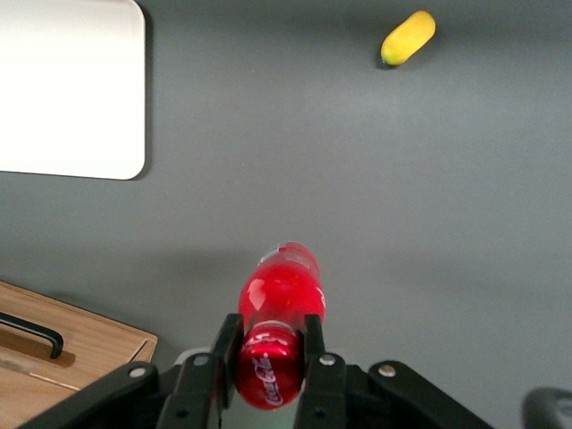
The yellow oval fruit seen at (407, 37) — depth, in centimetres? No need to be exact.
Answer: The camera is 48cm from the yellow oval fruit seen at (407, 37).
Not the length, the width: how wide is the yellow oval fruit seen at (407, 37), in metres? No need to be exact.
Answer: Something like 0.05m.
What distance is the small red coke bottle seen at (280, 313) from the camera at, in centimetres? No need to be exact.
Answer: It's about 15cm away.
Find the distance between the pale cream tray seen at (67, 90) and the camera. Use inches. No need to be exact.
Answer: 21in.
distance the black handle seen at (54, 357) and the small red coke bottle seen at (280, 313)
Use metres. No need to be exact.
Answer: My estimate is 0.46m.
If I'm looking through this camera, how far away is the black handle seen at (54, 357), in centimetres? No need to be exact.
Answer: About 46cm.
